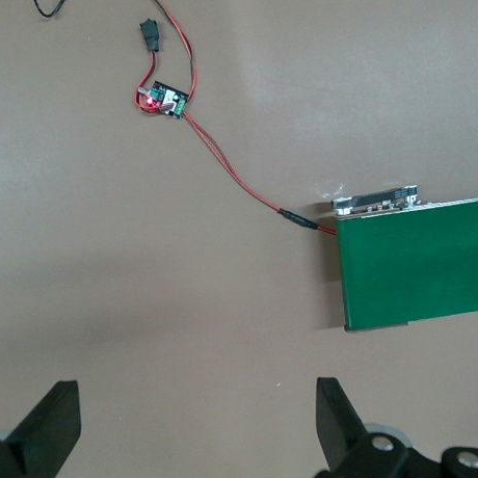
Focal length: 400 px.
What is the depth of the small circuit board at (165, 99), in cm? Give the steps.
Physical span ≈ 5.1 cm
Edges: (148, 91), (183, 108)
Span in the image = sqrt((183 - 148)^2 + (108 - 91)^2) = 39 px
Depth = focal length * physical span / span in the image = 400 * 5.1 / 39 = 52.3 cm
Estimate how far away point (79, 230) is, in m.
0.575
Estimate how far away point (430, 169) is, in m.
0.570
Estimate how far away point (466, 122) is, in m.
0.560
